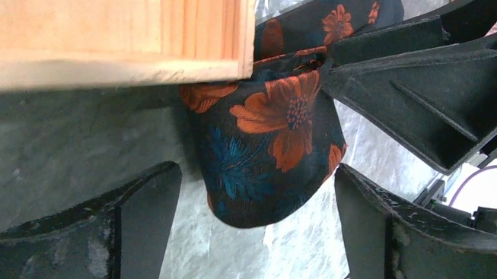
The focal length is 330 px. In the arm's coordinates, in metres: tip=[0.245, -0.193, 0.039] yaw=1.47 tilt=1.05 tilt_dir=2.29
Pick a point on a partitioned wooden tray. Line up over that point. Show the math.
Partitioned wooden tray: pixel (80, 16)
Going straight down, the gripper lands at: (255, 168)
Offset right in the image ≈ -0.060 m
Offset up in the image ≈ 0.062 m
Image right, in the arm's axes = (cos(yaw), sin(yaw)) = (cos(1.47), sin(1.47)) = (0.101, 0.995)
Image up, in the arm's axes = (-sin(yaw), cos(yaw)) = (-0.995, 0.101)
Move = offset right × image right + offset up × image up = -0.060 × (0.101, 0.995) + 0.062 × (-0.995, 0.101) = (-0.068, -0.053) m
New position = tip + move = (0.245, -0.193) + (-0.068, -0.053) = (0.177, -0.246) m
Length of the move = √((-0.068)² + (-0.053)²) = 0.086 m
Lined up before moving (within 0.02 m)? 0.086 ≥ 0.02, so no
